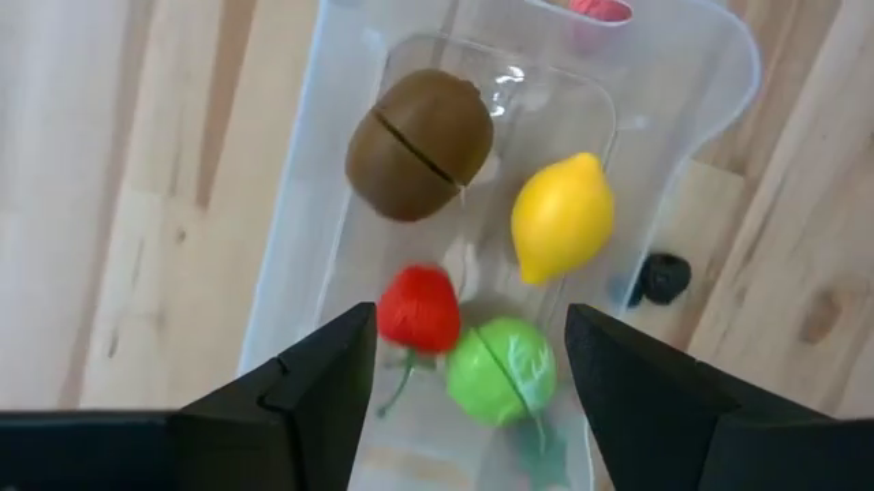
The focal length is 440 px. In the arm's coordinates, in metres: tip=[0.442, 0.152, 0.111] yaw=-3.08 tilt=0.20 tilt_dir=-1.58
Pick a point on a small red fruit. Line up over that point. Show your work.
Small red fruit: at (418, 307)
Going straight down, the gripper lands at: (458, 252)
Offset right in the image ≈ -0.019 m
Offset up in the image ≈ -0.018 m
Image right, in the arm's axes = (cos(yaw), sin(yaw)) = (cos(-3.08), sin(-3.08)) = (-0.998, -0.062)
Image up, in the arm's axes = (-sin(yaw), cos(yaw)) = (0.062, -0.998)
Move = offset right × image right + offset up × image up = -0.019 × (-0.998, -0.062) + (-0.018) × (0.062, -0.998) = (0.018, 0.019) m
New position = tip + move = (0.442, 0.152) + (0.018, 0.019) = (0.460, 0.171) m
Length of the move = √(0.018² + 0.019²) = 0.026 m
Lined up before the move (within 0.02 m)? 0.026 ≥ 0.02, so no
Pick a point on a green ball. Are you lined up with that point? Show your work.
Green ball: at (501, 368)
Going straight down, the gripper lands at: (458, 252)
Offset right in the image ≈ 0.017 m
Offset up in the image ≈ -0.044 m
Image right, in the arm's axes = (cos(yaw), sin(yaw)) = (cos(-3.08), sin(-3.08)) = (-0.998, -0.062)
Image up, in the arm's axes = (-sin(yaw), cos(yaw)) = (0.062, -0.998)
Move = offset right × image right + offset up × image up = 0.017 × (-0.998, -0.062) + (-0.044) × (0.062, -0.998) = (-0.020, 0.043) m
New position = tip + move = (0.442, 0.152) + (-0.020, 0.043) = (0.422, 0.195) m
Length of the move = √((-0.020)² + 0.043²) = 0.047 m
Lined up (within 0.02 m)? 0.047 ≥ 0.02, so no
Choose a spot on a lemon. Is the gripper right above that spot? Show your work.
Lemon: at (560, 216)
Going straight down, the gripper lands at: (458, 252)
Offset right in the image ≈ 0.040 m
Offset up in the image ≈ 0.022 m
Image right, in the arm's axes = (cos(yaw), sin(yaw)) = (cos(-3.08), sin(-3.08)) = (-0.998, -0.062)
Image up, in the arm's axes = (-sin(yaw), cos(yaw)) = (0.062, -0.998)
Move = offset right × image right + offset up × image up = 0.040 × (-0.998, -0.062) + 0.022 × (0.062, -0.998) = (-0.039, -0.024) m
New position = tip + move = (0.442, 0.152) + (-0.039, -0.024) = (0.403, 0.128) m
Length of the move = √((-0.039)² + (-0.024)²) = 0.046 m
Lined up (within 0.02 m)? 0.046 ≥ 0.02, so no
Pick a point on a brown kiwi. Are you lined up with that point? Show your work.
Brown kiwi: at (415, 143)
Going straight down, the gripper lands at: (458, 252)
Offset right in the image ≈ -0.019 m
Offset up in the image ≈ 0.050 m
Image right, in the arm's axes = (cos(yaw), sin(yaw)) = (cos(-3.08), sin(-3.08)) = (-0.998, -0.062)
Image up, in the arm's axes = (-sin(yaw), cos(yaw)) = (0.062, -0.998)
Move = offset right × image right + offset up × image up = -0.019 × (-0.998, -0.062) + 0.050 × (0.062, -0.998) = (0.022, -0.049) m
New position = tip + move = (0.442, 0.152) + (0.022, -0.049) = (0.464, 0.103) m
Length of the move = √(0.022² + (-0.049)²) = 0.054 m
Lined up (within 0.02 m)? 0.054 ≥ 0.02, so no
